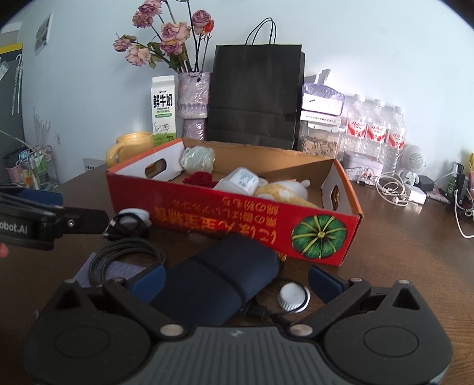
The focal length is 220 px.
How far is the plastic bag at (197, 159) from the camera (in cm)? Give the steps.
Actual span ≈ 7.0 cm
Opposite edges: (180, 161), (215, 158)
Apparent span = √((215 - 180)² + (161 - 158)²) = 35 px
Depth = focal length · actual span / apparent span = 220 · 7.0 / 35 = 44.0 cm
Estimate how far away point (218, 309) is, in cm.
15.4
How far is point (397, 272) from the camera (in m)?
0.225
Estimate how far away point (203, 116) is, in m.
0.611
